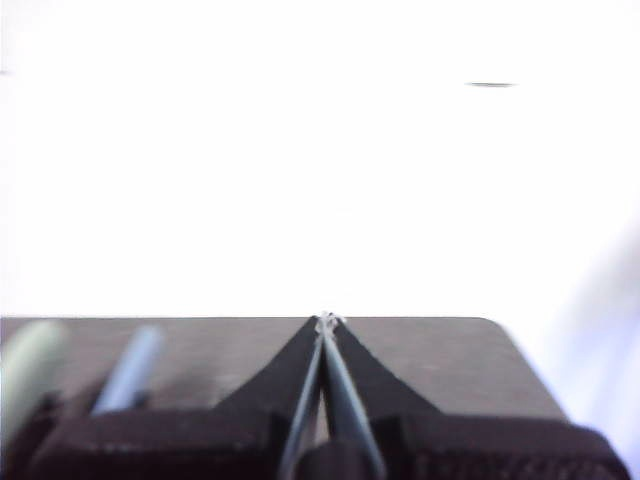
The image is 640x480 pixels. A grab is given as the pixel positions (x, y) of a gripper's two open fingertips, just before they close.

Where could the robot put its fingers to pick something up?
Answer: [[109, 376], [166, 384]]

